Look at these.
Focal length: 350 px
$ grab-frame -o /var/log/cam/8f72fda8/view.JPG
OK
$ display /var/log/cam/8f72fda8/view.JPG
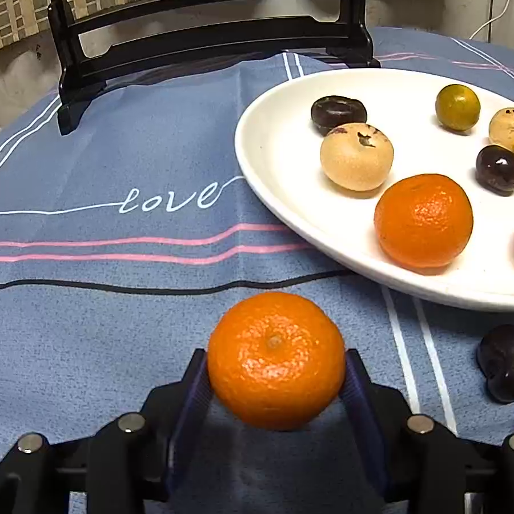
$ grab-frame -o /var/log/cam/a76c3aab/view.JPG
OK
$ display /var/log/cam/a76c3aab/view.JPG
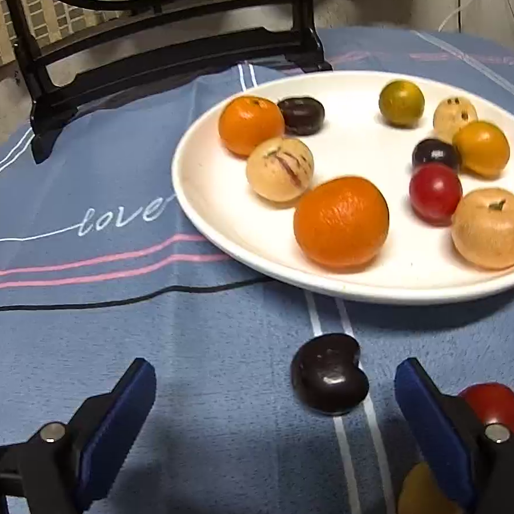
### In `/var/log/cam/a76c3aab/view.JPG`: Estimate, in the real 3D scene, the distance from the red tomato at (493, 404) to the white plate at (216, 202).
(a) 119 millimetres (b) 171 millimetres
b

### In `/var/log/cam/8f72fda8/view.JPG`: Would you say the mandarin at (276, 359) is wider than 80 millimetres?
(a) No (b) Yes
a

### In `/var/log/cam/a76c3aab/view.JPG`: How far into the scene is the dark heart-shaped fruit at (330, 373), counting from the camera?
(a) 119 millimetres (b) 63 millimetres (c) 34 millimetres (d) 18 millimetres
a

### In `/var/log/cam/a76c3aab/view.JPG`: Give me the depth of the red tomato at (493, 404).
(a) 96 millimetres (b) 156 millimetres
a

